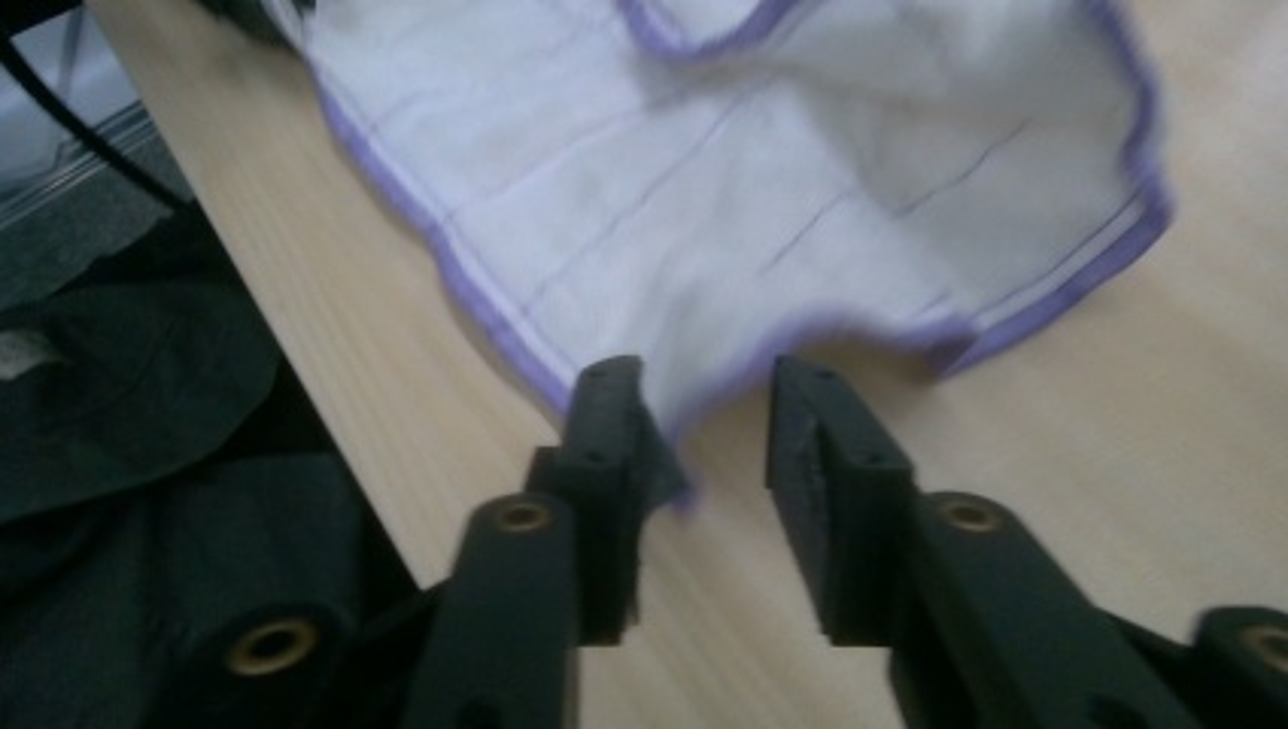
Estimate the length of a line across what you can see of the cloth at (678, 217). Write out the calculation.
Actual size ≈ 20.3 cm
Edge pixels: (408, 217), (1168, 217)
Size in pixels = 1168 - 408 = 760 px
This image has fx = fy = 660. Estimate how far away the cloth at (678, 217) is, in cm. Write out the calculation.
Distance = focal length * actual size / size in pixels = 660 * 20.3 / 760 = 17.6 cm
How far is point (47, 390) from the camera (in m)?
0.231
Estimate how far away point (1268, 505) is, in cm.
14.2
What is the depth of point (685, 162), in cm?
19.2
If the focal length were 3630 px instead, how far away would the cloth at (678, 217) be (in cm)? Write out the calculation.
Distance = focal length * actual size / size in pixels = 3630 * 20.3 / 760 = 97.0 cm
